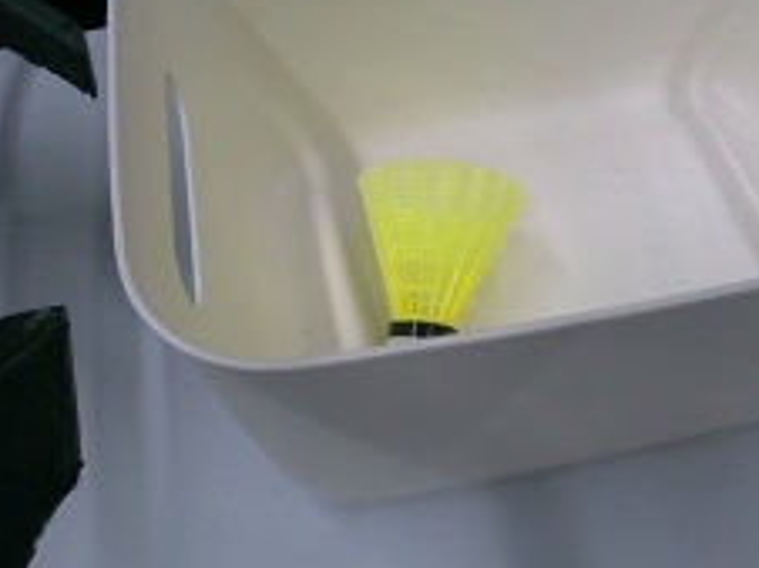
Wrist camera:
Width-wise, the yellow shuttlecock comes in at two inches.
